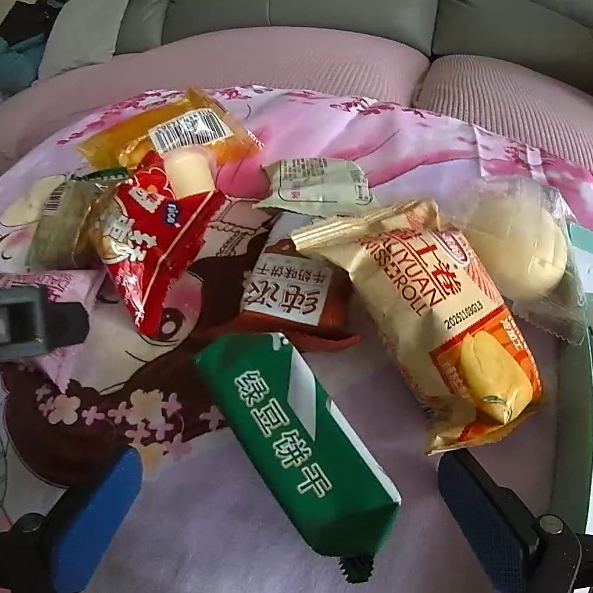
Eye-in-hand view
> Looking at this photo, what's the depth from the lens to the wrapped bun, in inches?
The image puts the wrapped bun at a depth of 4.8 in.
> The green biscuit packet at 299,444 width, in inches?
The green biscuit packet at 299,444 is approximately 1.0 in in width.
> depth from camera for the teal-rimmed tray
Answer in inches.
The estimated depth of the teal-rimmed tray from the camera is 4.0 in.
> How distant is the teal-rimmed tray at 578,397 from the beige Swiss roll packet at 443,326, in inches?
The beige Swiss roll packet at 443,326 and the teal-rimmed tray are 2.7 in apart.
